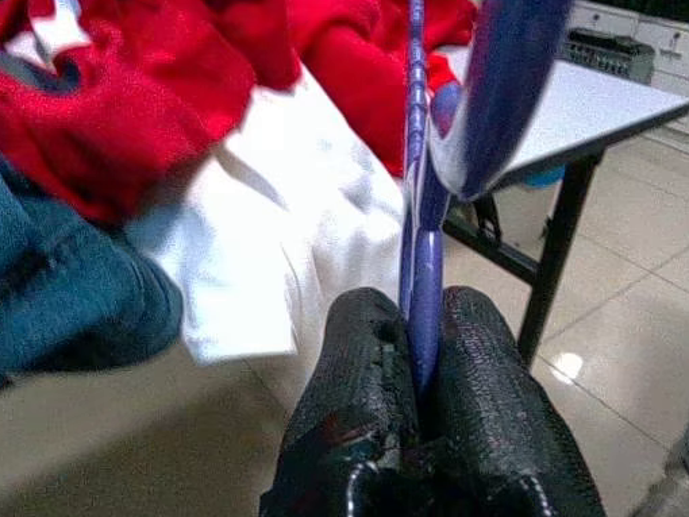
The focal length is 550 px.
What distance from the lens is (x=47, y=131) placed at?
0.202 m

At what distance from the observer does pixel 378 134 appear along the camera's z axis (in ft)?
1.167

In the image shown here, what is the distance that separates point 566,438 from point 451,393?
0.046 feet

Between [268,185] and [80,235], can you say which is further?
[268,185]

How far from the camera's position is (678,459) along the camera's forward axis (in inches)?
21.14

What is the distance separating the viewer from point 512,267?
2.490ft

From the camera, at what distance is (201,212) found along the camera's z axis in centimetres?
24.1

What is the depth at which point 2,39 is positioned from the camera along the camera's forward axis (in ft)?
0.852

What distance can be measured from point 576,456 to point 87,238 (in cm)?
18.4

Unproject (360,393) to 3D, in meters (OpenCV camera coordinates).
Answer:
(0.002, 0.016, 0.063)

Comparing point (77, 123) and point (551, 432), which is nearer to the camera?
point (551, 432)

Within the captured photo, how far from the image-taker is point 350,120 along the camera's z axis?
13.99 inches

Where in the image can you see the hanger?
(420,245)

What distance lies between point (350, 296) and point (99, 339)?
14.5 centimetres

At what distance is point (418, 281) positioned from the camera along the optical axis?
0.266 ft

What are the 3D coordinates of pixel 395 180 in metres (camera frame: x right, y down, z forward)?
(0.033, -0.050, 0.351)

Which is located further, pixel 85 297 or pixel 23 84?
pixel 23 84
